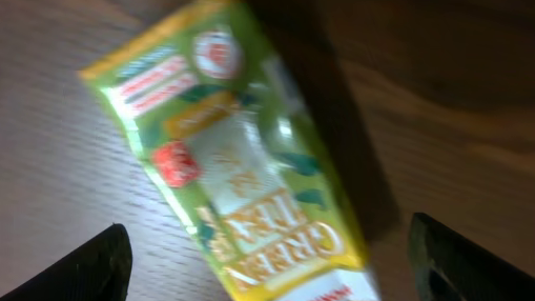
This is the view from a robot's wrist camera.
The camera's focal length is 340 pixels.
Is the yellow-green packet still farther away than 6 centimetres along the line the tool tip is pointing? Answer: No
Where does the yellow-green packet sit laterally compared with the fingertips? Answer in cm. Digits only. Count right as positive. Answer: -2.2
